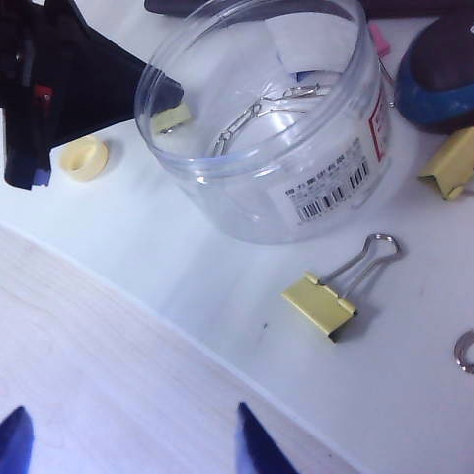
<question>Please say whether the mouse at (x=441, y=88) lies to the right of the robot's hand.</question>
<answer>yes</answer>
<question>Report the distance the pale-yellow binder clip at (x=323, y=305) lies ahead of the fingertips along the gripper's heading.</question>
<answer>roughly 0.077m</answer>
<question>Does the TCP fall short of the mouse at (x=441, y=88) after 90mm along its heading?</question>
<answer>yes</answer>
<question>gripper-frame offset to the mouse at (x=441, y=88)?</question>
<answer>right: 0.109m, then up: 0.039m, then forward: 0.119m</answer>
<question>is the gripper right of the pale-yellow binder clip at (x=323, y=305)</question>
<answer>no</answer>
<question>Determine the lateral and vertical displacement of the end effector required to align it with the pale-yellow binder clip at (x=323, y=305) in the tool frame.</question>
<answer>right: 0.065m, then down: 0.036m</answer>
